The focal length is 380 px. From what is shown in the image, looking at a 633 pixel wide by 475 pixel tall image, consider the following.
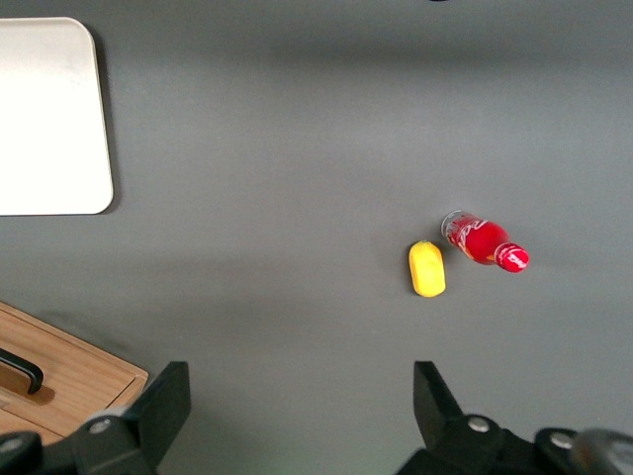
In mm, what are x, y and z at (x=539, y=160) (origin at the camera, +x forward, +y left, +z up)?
(535, -309, 109)

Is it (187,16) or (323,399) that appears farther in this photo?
(323,399)

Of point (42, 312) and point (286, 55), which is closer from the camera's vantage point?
point (286, 55)

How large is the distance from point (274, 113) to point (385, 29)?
0.187 meters

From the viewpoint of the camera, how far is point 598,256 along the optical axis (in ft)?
1.835

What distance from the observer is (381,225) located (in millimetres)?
559

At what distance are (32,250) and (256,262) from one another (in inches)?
13.81

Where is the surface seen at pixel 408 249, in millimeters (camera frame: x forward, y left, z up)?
(565, -130, -18)

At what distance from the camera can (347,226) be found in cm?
56.1

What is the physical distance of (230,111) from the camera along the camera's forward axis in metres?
0.535

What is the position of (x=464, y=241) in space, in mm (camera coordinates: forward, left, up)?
(460, -173, -5)

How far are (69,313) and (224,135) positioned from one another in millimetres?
379

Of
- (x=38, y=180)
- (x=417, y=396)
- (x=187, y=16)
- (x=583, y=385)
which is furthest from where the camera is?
(x=583, y=385)

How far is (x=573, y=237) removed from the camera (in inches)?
21.84

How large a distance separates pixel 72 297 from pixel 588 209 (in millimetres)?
793

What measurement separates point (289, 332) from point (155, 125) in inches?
14.42

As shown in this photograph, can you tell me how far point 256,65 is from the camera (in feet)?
1.716

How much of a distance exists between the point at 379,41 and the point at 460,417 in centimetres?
52.0

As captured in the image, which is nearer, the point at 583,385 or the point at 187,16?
the point at 187,16

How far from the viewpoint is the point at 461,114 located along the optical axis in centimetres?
52.7

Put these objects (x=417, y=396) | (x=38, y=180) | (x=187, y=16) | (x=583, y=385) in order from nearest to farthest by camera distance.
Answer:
(x=417, y=396), (x=187, y=16), (x=38, y=180), (x=583, y=385)

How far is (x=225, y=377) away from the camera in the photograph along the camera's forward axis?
2.021 ft

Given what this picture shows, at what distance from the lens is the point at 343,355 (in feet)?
1.974
